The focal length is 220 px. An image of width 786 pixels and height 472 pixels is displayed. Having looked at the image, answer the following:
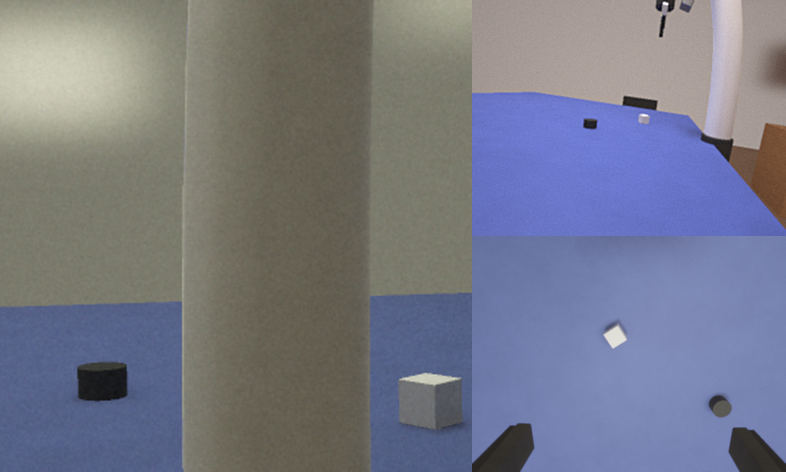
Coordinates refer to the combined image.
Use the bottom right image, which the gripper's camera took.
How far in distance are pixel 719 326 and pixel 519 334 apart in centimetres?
37.3

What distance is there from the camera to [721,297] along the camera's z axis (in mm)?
400

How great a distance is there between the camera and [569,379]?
0.439 metres

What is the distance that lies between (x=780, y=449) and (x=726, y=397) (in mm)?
192

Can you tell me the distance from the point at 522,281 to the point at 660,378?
0.308 meters

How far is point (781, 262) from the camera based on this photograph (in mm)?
385

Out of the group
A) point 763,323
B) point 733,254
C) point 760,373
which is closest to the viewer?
point 733,254

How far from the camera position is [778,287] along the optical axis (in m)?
0.397

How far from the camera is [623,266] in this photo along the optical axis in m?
0.381

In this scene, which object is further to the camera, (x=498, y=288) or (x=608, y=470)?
(x=608, y=470)

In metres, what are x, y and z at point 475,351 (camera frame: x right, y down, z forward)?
(-0.291, -0.004, 0.419)

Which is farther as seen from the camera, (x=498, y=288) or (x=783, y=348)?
(x=783, y=348)

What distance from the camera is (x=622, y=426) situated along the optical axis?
472 millimetres

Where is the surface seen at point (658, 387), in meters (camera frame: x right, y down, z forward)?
(0.060, 0.067, 0.447)

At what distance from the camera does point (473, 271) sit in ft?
1.242

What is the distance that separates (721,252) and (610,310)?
21.6 cm

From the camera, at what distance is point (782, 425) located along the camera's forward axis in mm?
480
